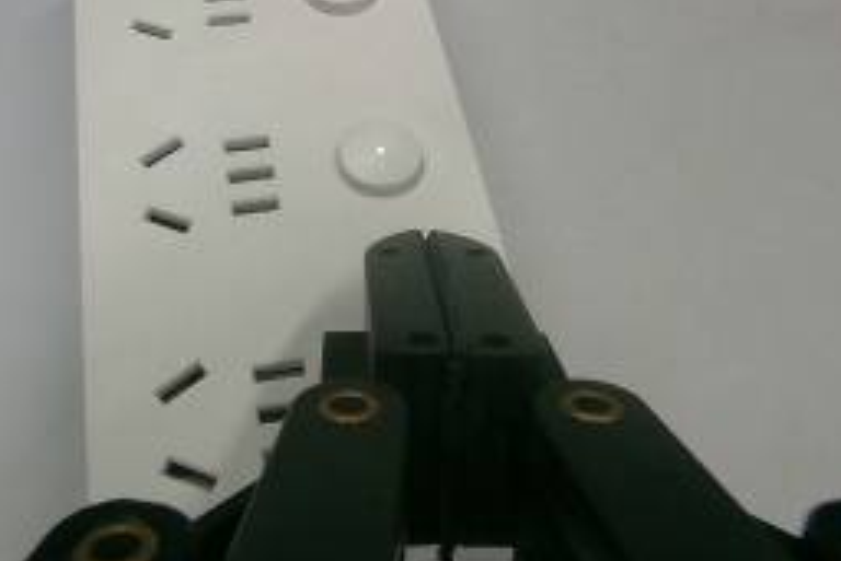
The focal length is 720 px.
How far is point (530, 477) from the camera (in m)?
0.077
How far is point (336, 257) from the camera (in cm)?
11.5
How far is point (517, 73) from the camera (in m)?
0.173
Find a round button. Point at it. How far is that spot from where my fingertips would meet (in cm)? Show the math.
Where the fingertips would meet: pixel (438, 344), depth ≈ 11.2 cm
Round button: pixel (379, 155), depth ≈ 12.2 cm
Forward = object depth - fingertip depth = 12.2 - 11.2 = 1.0 cm
Right of the fingertips ≈ -0.9 cm
Down from the fingertips ≈ -3.2 cm
Distance = sqrt(forward^2 + right^2 + down^2) = sqrt(1.0^2 + (-0.9)^2 + (-3.2)^2) = 3.5 cm
